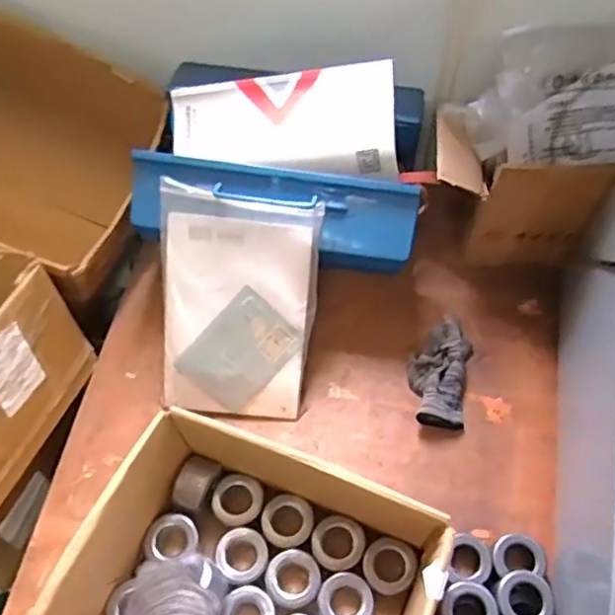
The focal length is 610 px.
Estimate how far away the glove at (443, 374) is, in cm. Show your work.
Edge pixels: (447, 317), (434, 428)
True span: about 14.9 cm
Span in the image = sqrt((447 - 434)^2 + (428 - 317)^2) = 112 px
Distance from the camera = focal length * true span / span in the image = 610 * 14.9 / 112 = 81.2 cm
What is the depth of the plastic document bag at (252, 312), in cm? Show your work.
Edge pixels: (242, 200), (242, 416)
True span: about 26.9 cm
Span in the image = 416 - 200 = 216 px
Distance from the camera = focal length * true span / span in the image = 610 * 26.9 / 216 = 76.0 cm
